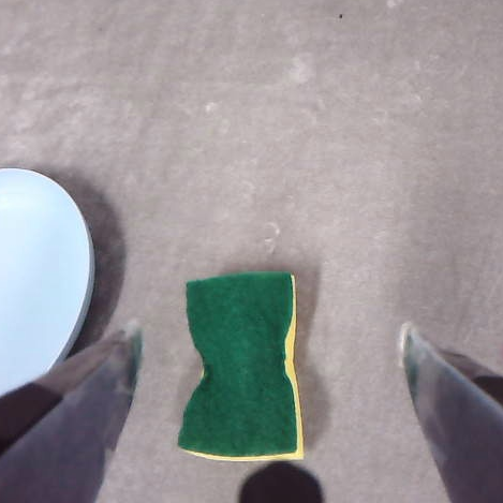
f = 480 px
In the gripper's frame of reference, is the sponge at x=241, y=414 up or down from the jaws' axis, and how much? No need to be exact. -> down: 10 cm
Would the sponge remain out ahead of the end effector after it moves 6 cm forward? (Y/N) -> Y
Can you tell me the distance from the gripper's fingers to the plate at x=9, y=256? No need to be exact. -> roughly 32 cm
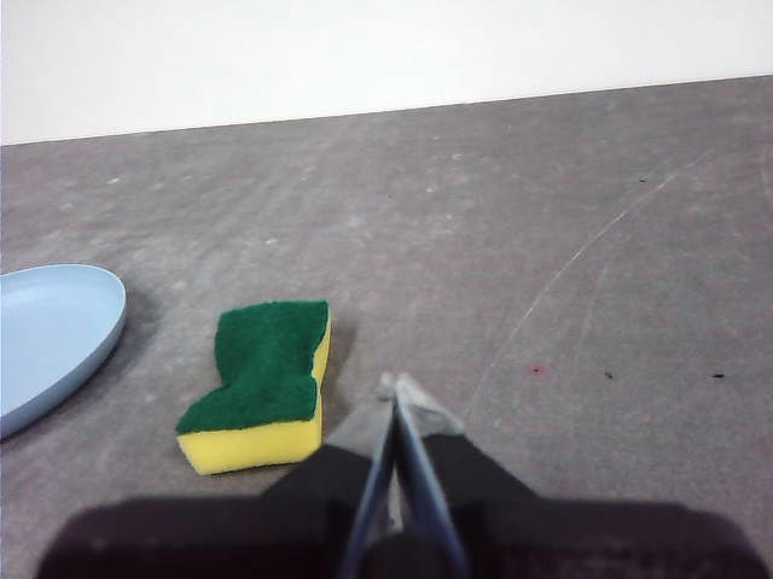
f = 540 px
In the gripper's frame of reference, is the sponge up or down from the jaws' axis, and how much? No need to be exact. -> down: 7 cm
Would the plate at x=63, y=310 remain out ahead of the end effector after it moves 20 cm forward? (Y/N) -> Y
